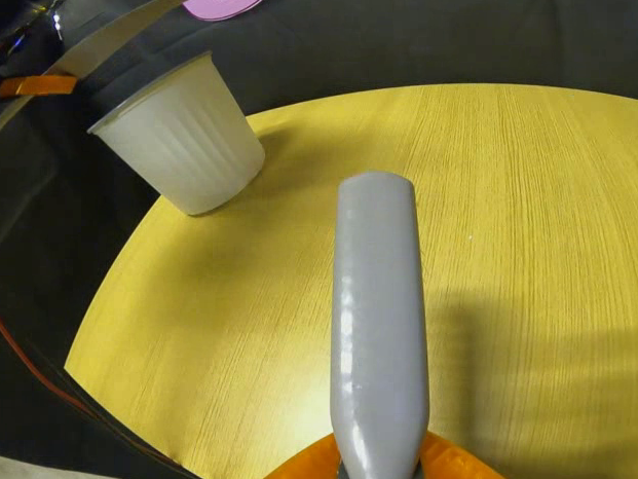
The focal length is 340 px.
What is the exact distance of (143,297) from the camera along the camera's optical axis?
343 mm

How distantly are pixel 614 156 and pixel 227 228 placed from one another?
40.7cm

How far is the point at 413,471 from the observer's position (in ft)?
0.260

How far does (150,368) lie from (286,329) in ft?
0.523

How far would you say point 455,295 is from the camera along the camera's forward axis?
0.195 meters

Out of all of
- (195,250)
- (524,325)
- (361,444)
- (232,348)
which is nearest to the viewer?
(361,444)

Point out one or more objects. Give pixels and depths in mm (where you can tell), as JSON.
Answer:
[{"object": "yellow wooden table", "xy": [593, 304], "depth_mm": 149}, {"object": "grey broom handle", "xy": [377, 304], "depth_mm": 112}, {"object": "ribbed bin", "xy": [182, 135], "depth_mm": 308}, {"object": "dustpan", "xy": [112, 37]}]

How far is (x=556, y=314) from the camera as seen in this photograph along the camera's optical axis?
0.516ft

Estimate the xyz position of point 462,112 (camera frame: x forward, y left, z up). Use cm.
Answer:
(33.6, -15.7, 17.7)

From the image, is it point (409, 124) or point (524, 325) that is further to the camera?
point (409, 124)

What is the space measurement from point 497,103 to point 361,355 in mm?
383

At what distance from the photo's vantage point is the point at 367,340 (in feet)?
0.346

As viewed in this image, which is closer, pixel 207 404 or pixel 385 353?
pixel 385 353

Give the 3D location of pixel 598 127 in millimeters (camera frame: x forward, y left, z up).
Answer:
(247, -290, 160)

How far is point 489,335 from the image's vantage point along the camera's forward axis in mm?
168

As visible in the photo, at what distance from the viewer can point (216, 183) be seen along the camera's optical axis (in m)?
0.364

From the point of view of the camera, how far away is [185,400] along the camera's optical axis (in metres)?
0.227

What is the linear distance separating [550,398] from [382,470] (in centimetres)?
11.8
